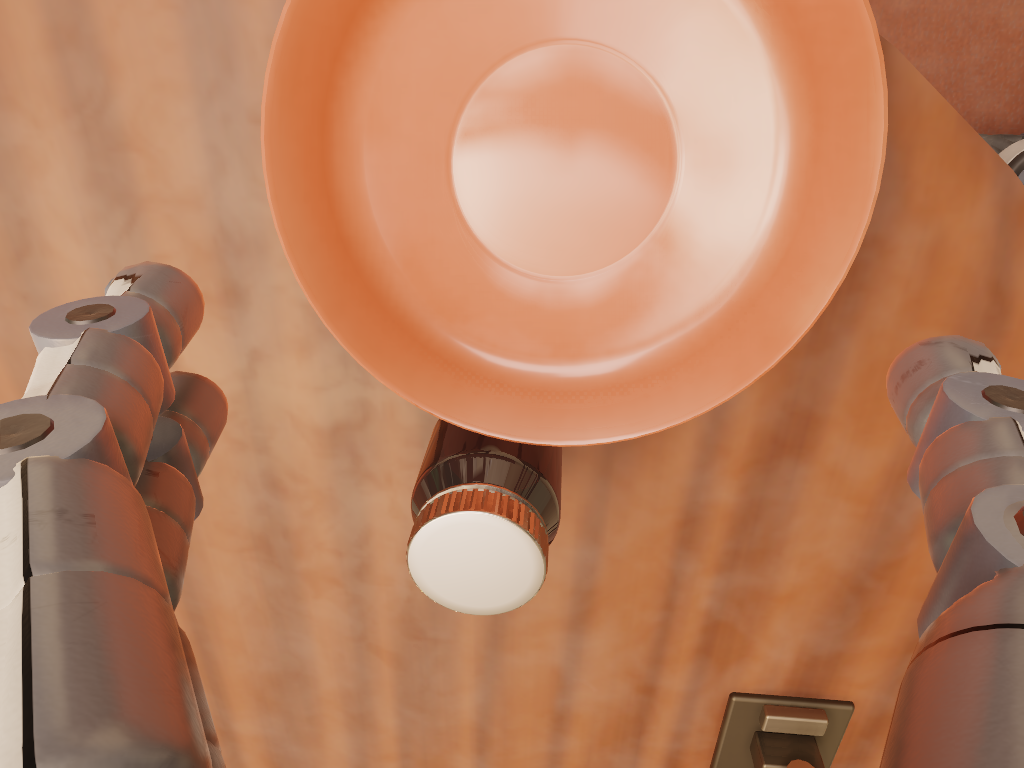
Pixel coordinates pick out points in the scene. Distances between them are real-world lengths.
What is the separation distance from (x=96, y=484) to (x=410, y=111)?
0.230 metres

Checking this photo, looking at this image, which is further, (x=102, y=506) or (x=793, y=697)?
(x=793, y=697)

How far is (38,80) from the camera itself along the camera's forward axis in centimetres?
28.1

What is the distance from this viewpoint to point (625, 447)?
0.348 m

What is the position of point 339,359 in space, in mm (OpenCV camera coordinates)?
(-88, -13, 336)

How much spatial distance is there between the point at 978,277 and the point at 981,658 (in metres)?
0.291

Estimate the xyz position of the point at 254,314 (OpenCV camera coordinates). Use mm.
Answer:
(-128, -35, 327)

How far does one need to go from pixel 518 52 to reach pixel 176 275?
185 millimetres

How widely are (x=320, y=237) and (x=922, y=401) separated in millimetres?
223

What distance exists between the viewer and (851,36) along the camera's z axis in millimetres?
211

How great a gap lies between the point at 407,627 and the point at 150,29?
353mm

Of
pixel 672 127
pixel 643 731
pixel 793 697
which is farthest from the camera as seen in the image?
pixel 643 731

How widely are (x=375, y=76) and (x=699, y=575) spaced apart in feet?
1.027

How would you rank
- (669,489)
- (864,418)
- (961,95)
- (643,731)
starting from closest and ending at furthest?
(864,418) → (669,489) → (643,731) → (961,95)

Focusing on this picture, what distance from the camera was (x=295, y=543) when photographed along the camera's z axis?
401mm

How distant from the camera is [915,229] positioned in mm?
282

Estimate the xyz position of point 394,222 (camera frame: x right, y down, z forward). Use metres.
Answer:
(-0.051, -0.070, 0.283)

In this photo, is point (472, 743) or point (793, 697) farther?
point (472, 743)

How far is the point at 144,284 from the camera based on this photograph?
0.112 m

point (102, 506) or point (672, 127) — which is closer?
point (102, 506)

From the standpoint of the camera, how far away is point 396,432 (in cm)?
35.5

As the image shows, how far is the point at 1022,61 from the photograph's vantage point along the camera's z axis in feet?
3.013

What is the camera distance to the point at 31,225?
1.029ft
